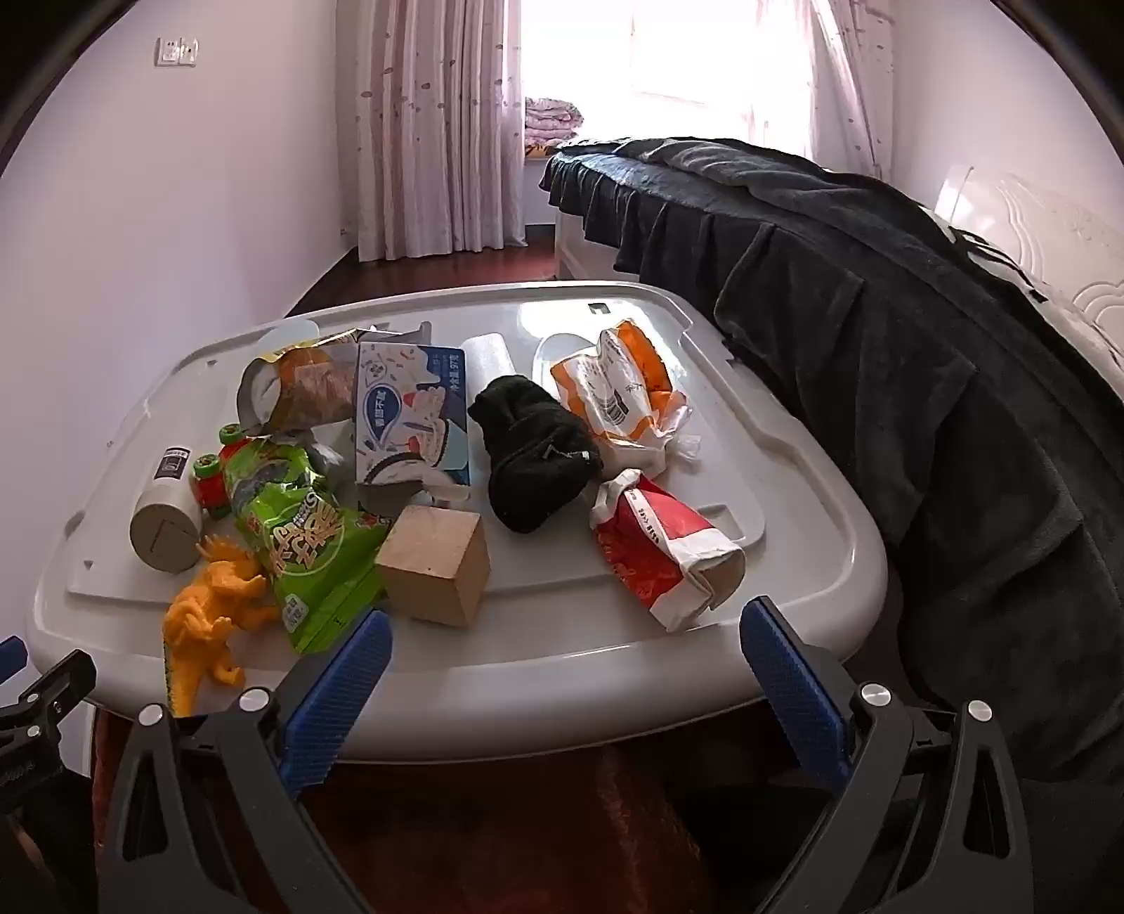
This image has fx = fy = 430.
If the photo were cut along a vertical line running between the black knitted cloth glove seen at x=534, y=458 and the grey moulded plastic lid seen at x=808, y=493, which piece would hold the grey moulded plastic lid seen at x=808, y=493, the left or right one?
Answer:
right
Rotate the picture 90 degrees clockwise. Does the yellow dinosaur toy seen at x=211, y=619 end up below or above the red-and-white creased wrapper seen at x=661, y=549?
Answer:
above
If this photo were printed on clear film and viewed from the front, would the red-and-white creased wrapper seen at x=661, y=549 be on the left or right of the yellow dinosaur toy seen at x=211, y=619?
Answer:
right
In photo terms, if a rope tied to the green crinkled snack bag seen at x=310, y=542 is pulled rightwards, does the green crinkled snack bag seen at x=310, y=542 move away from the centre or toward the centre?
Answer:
toward the centre
